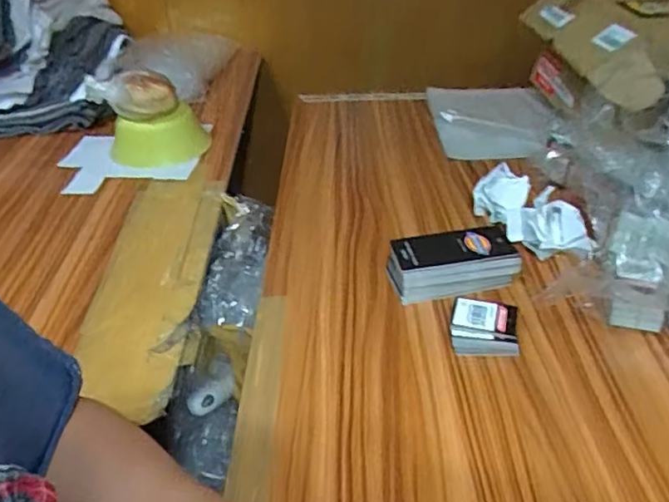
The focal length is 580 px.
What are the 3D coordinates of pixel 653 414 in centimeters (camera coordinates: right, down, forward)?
(23.8, 12.2, 43.3)

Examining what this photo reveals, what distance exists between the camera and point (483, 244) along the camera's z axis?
0.538 m

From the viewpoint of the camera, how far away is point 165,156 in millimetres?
769

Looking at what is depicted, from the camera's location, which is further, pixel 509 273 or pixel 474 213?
pixel 474 213

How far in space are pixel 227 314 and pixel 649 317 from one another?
380 mm

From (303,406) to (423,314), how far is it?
0.144 m

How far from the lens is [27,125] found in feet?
2.821

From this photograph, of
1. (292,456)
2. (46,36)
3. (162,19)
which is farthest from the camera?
(162,19)

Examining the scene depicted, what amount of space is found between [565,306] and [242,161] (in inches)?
25.75

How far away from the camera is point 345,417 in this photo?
423mm

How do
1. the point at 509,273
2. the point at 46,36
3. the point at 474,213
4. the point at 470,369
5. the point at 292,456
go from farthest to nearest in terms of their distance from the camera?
the point at 46,36 → the point at 474,213 → the point at 509,273 → the point at 470,369 → the point at 292,456

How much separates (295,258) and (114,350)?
0.216 meters

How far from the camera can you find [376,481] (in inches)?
15.31

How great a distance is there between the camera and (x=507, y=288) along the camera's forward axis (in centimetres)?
55.2

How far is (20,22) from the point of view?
2.634 ft

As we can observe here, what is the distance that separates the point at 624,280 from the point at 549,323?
2.70 inches

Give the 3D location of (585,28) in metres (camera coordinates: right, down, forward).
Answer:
(0.325, -0.288, 0.746)

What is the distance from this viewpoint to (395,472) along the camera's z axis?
1.287ft

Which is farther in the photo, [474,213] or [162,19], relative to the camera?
[162,19]

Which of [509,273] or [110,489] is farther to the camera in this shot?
[509,273]

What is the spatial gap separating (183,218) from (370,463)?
0.387 meters

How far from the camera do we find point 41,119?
856 mm

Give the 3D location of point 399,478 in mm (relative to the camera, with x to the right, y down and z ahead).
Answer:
(43, 153, 389)
